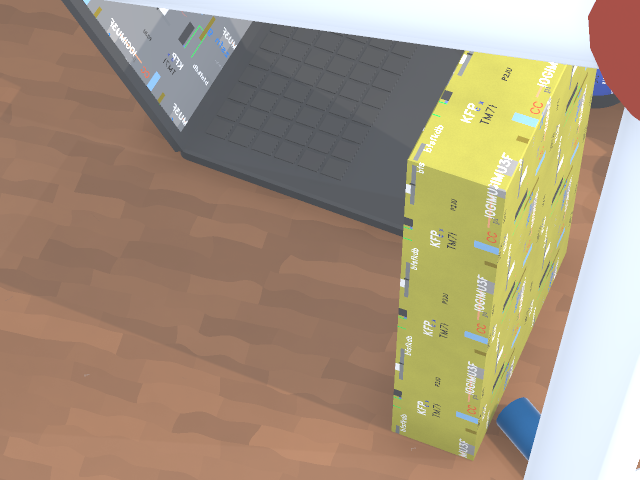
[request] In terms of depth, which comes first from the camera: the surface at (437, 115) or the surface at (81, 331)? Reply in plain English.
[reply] Should be the surface at (437, 115).
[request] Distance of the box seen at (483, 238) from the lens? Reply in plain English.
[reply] Looks like 1.18 metres.
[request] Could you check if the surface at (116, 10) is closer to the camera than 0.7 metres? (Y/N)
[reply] N.
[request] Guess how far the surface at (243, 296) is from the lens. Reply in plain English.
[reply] Maybe 1.45 metres.
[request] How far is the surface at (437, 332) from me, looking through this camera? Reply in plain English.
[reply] It's about 1.27 metres away.
